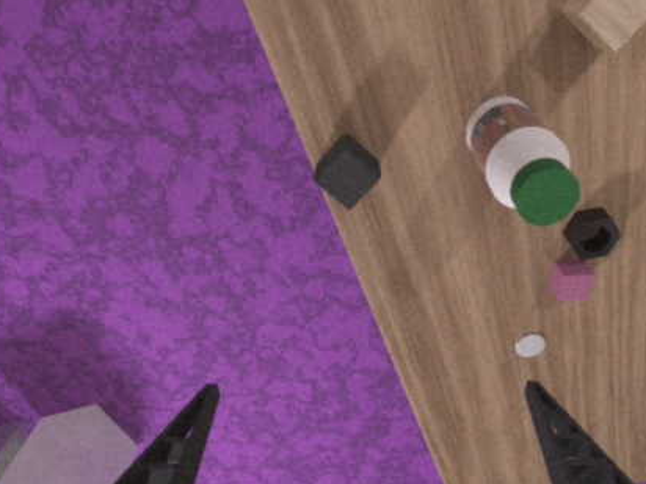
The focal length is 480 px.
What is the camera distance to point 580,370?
15.98 inches

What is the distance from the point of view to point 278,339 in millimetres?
1488

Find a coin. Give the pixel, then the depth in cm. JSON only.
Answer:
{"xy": [530, 345], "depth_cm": 39.2}

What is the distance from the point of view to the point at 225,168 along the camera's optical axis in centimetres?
121.8

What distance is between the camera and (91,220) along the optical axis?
1319mm

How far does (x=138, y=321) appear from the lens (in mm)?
1487

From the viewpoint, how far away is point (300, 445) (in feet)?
5.754

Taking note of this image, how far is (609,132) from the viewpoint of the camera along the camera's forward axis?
300 mm

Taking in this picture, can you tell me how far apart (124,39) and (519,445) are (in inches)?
42.29

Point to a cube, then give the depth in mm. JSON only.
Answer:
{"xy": [347, 171], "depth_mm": 296}

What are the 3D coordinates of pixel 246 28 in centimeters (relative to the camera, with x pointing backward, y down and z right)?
(-105.9, -43.3, -14.8)

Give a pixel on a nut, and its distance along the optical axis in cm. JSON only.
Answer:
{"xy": [596, 242], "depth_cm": 33.2}

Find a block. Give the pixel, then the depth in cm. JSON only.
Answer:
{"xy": [610, 5], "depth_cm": 24.0}

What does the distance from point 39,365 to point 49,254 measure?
45.2cm

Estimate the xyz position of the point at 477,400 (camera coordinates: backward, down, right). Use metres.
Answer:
(-0.433, 0.152, 0.149)

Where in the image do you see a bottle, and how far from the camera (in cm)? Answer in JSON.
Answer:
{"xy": [522, 162], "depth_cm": 22.8}

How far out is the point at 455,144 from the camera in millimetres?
313
